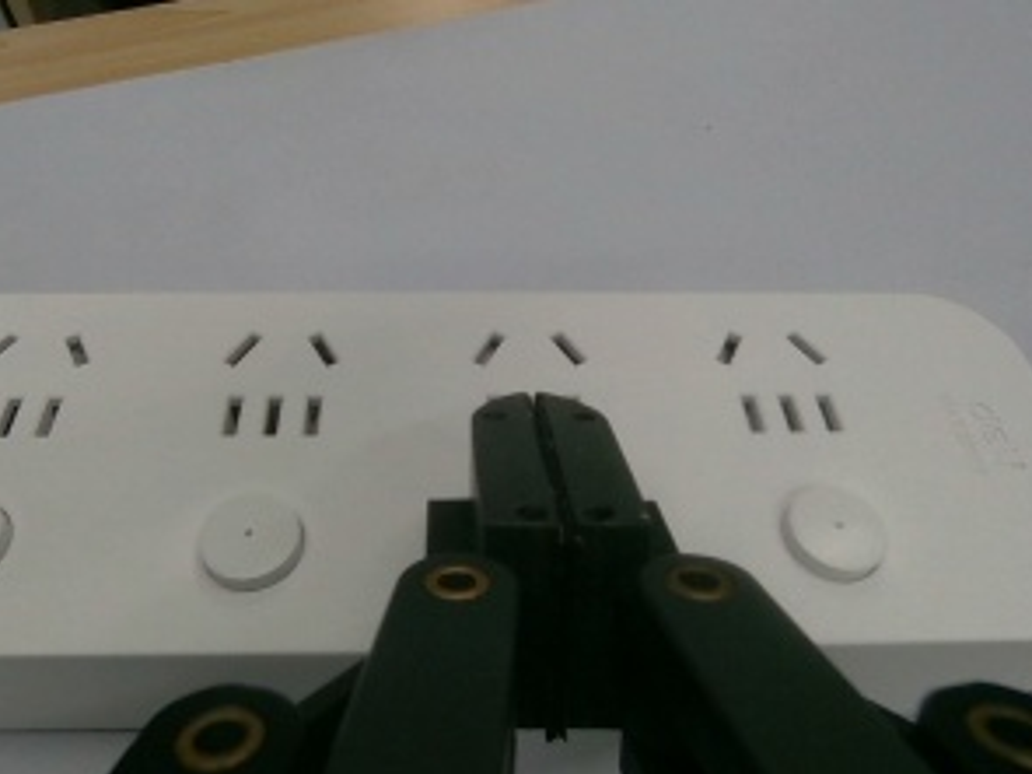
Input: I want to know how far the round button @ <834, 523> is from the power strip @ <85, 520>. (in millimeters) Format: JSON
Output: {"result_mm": 108}
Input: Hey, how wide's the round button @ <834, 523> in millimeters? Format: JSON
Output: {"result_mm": 14}
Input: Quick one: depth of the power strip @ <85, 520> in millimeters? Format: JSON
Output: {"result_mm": 109}
